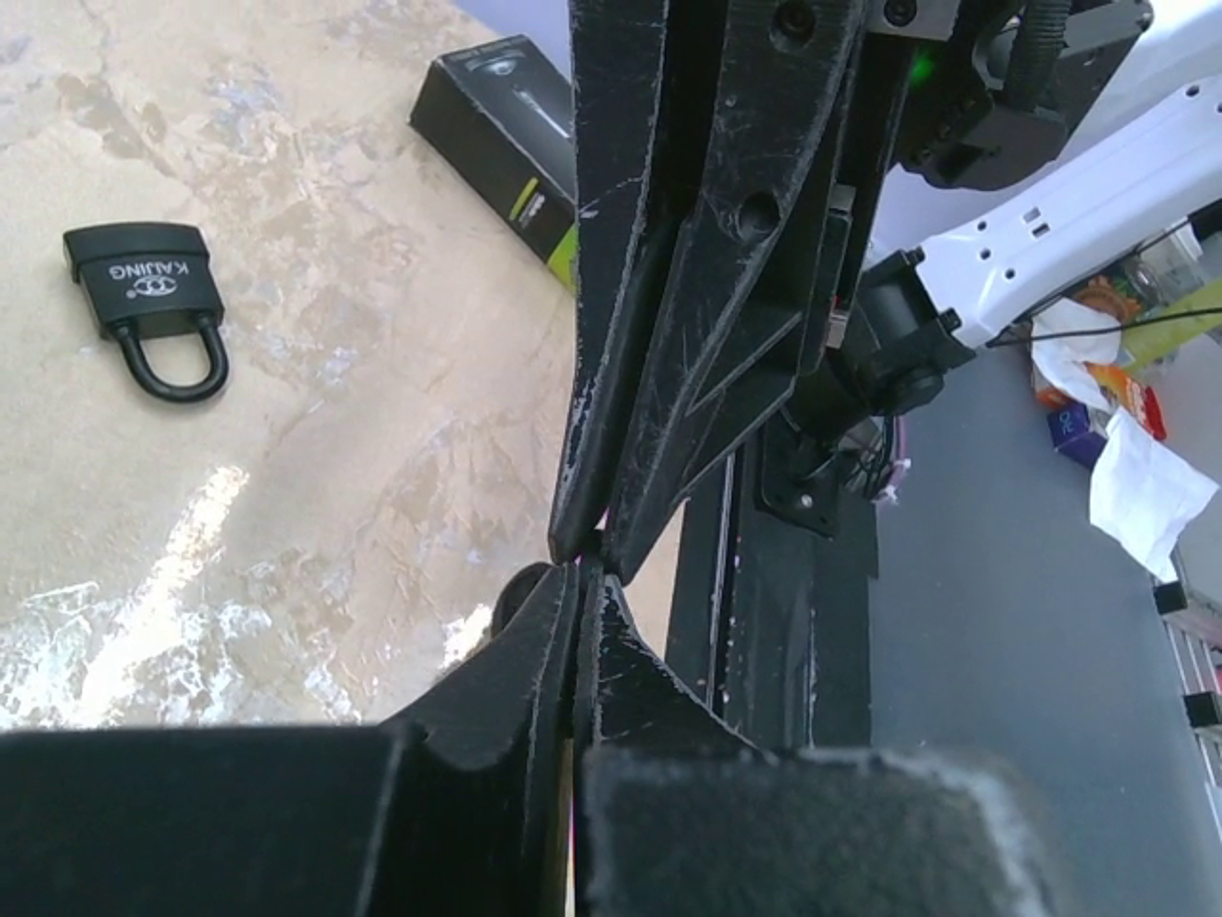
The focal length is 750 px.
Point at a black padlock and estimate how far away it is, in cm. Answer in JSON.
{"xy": [142, 276], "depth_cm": 33.9}
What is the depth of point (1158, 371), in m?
0.91
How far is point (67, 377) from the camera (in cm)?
32.9
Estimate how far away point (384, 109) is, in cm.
50.5
